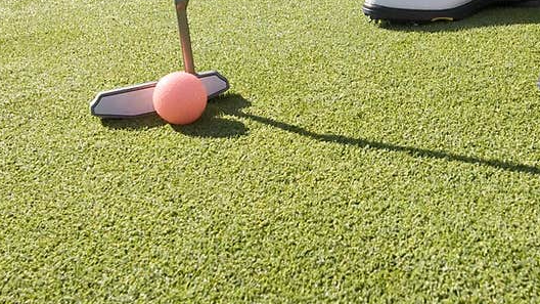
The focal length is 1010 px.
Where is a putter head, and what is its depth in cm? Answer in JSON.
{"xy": [144, 97], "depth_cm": 87.7}
